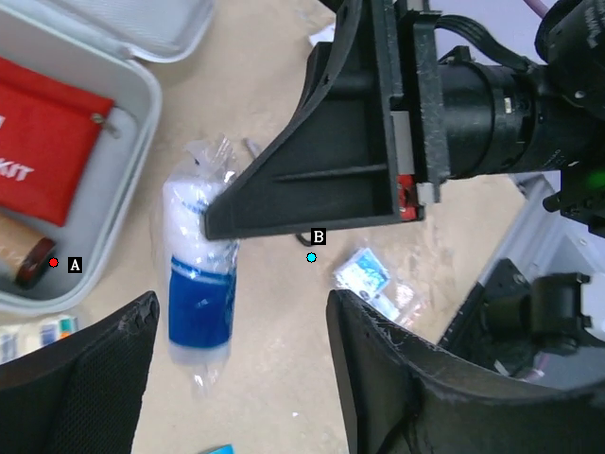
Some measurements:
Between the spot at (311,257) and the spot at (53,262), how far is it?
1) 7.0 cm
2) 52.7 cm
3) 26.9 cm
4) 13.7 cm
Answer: 3
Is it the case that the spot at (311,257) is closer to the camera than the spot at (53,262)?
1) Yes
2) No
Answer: 2
